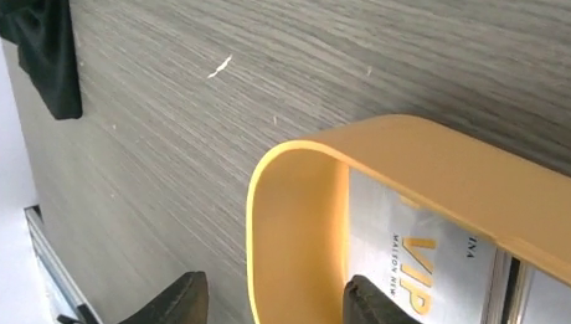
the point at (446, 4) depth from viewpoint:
5.7 inches
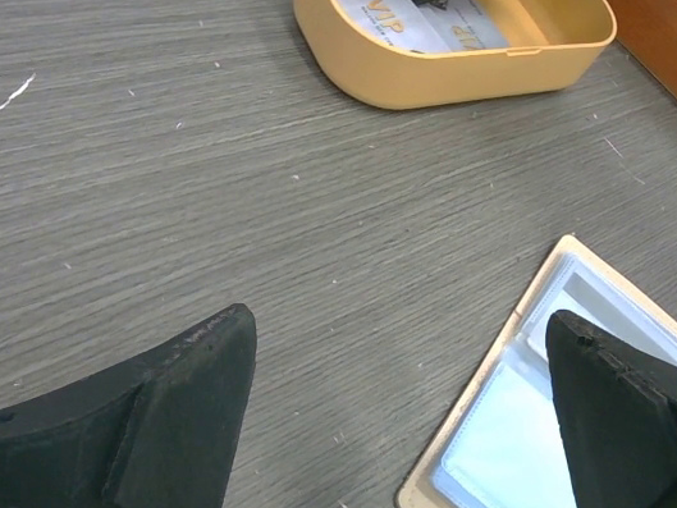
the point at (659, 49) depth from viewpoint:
14.4 inches
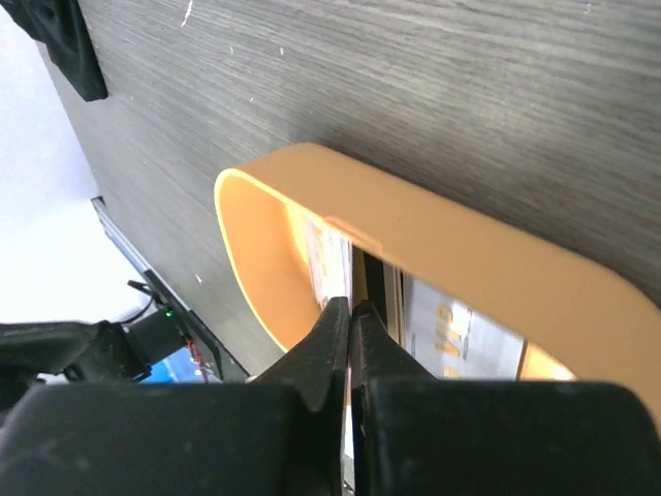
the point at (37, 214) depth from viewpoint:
28.8 inches
